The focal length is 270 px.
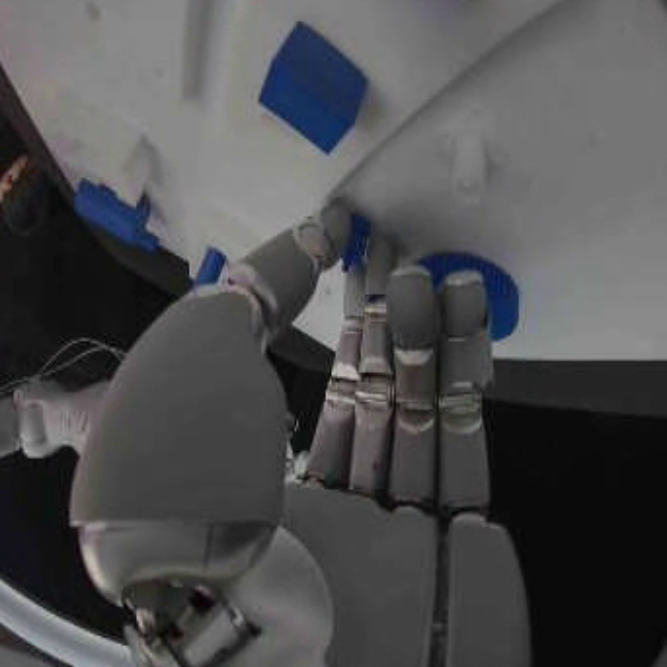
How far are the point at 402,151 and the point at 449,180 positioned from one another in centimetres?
1.8

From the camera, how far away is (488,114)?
5.7cm

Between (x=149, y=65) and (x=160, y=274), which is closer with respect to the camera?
(x=149, y=65)

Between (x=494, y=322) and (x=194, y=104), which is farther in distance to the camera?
(x=494, y=322)

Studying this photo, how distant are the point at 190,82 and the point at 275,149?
0.128ft

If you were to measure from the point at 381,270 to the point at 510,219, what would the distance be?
0.06m

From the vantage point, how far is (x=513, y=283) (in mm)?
108

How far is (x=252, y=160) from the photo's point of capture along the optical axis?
10.0cm

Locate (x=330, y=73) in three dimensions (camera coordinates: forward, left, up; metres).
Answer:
(0.050, -0.001, 0.049)

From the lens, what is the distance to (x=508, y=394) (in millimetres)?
248

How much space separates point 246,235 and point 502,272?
0.14 meters

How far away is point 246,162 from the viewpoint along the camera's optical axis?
103 mm

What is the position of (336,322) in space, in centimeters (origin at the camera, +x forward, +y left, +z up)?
(25.6, -0.3, 0.8)

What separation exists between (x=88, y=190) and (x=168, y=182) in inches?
3.15

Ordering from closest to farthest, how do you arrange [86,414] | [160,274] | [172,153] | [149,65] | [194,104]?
[149,65]
[194,104]
[172,153]
[86,414]
[160,274]

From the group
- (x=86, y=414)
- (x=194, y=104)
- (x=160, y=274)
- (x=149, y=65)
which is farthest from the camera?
(x=160, y=274)

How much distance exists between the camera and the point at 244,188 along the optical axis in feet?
0.40

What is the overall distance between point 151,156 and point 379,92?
0.14 metres

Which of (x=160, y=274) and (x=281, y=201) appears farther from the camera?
(x=160, y=274)

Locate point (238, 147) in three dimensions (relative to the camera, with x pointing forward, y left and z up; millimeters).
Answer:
(95, 38, 63)

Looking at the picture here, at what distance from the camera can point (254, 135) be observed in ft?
0.28

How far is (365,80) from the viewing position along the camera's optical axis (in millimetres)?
56

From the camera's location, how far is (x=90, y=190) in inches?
5.26
